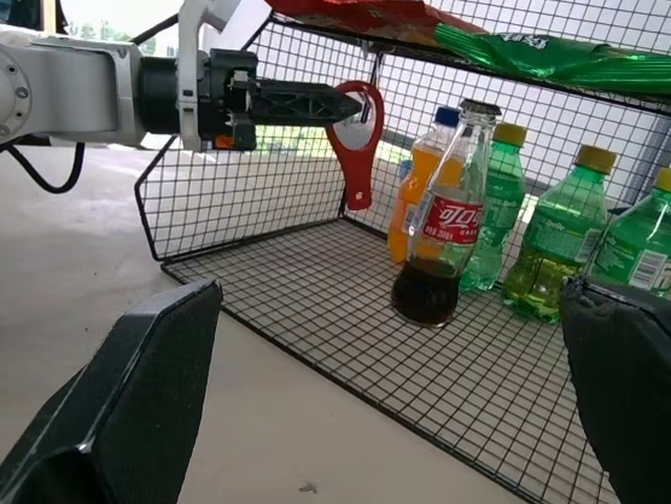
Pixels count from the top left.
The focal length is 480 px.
(1) Depth of pixel (30, 337) from the viewer?
Solution: 0.28 m
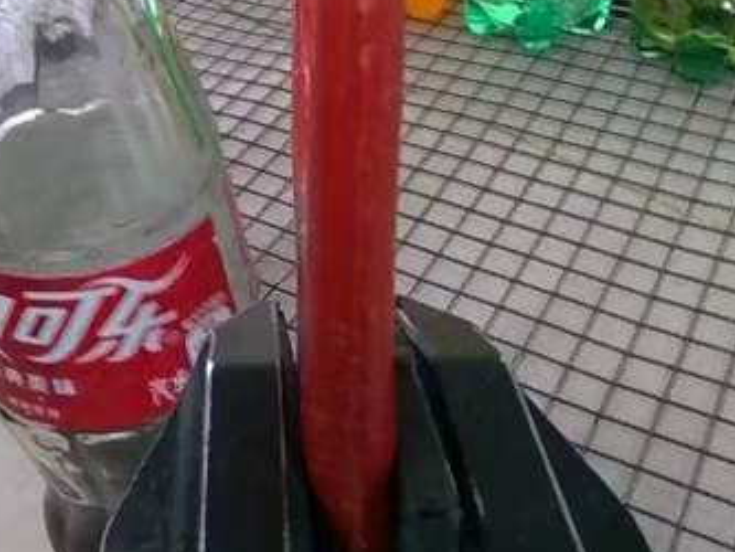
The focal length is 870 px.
(2) Depth of pixel (118, 43) from the viewer?
Solution: 0.12 m
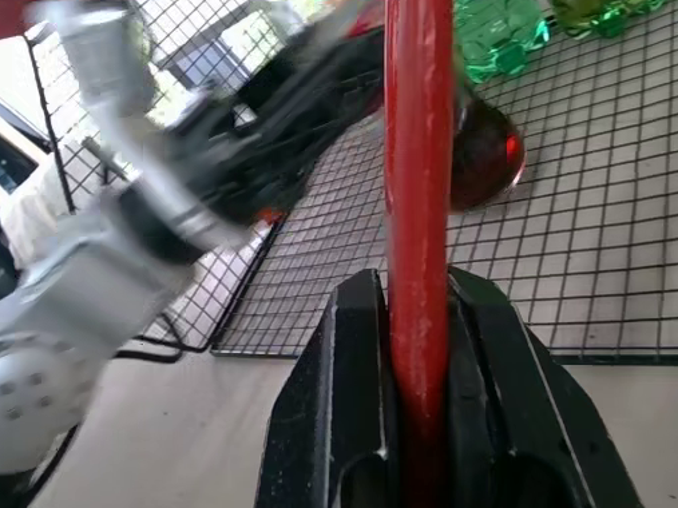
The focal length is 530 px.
(3) Depth of pixel (66, 227) from the viewer?
Solution: 0.22 m
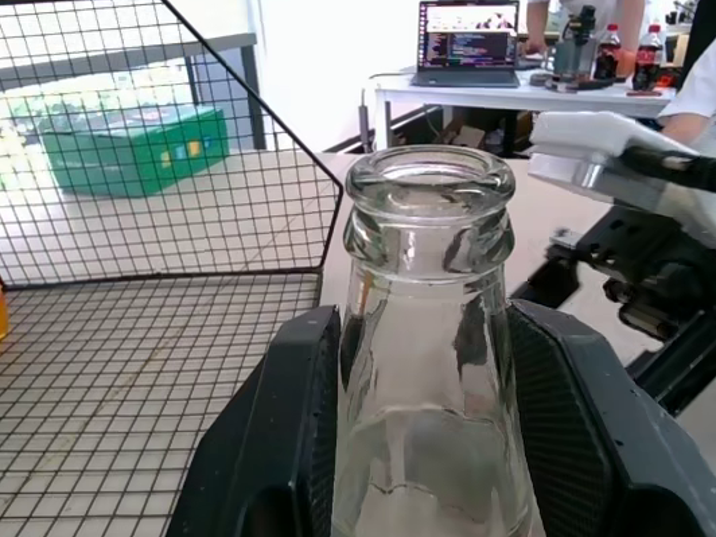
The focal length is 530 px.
(4) Depth of pixel (19, 471) from the viewer?
Solution: 0.25 m
